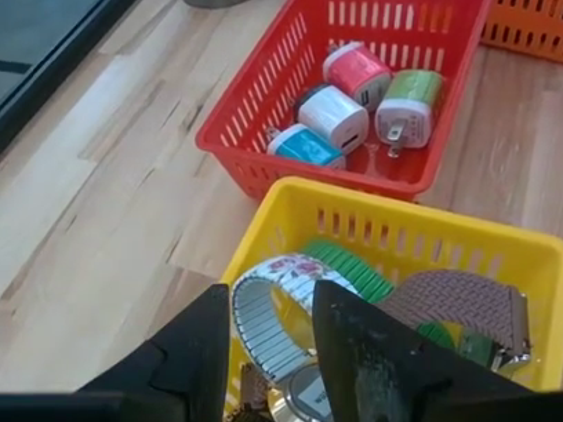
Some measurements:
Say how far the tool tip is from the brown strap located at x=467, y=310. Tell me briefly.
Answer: 71 millimeters.
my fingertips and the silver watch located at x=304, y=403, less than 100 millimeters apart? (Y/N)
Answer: Y
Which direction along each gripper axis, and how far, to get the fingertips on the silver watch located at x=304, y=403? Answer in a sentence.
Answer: It's 14 millimeters right, 58 millimeters down and 30 millimeters forward.
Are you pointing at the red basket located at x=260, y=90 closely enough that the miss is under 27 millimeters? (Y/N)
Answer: N
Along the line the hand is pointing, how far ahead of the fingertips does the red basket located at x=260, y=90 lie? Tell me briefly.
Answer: About 178 millimeters.
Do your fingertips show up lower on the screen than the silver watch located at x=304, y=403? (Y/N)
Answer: N.
